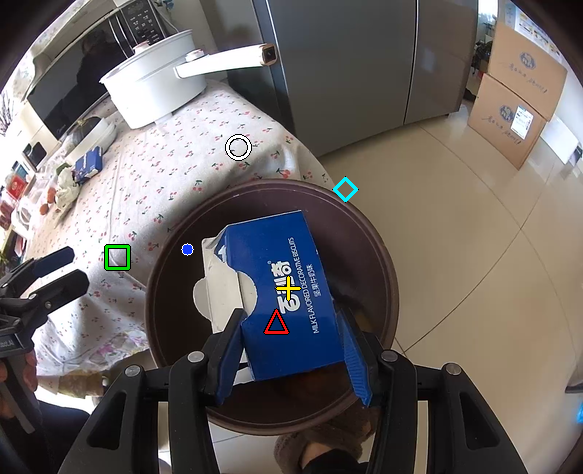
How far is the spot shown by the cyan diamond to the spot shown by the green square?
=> about 0.53 m
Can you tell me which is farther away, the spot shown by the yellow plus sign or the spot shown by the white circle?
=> the spot shown by the white circle
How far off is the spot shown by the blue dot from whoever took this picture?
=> about 0.25 m
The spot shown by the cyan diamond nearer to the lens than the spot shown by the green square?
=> no
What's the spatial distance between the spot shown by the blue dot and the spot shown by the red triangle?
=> about 0.19 m
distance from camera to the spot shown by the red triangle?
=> about 0.11 m
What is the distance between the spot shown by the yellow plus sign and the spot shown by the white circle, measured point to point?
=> about 0.21 m
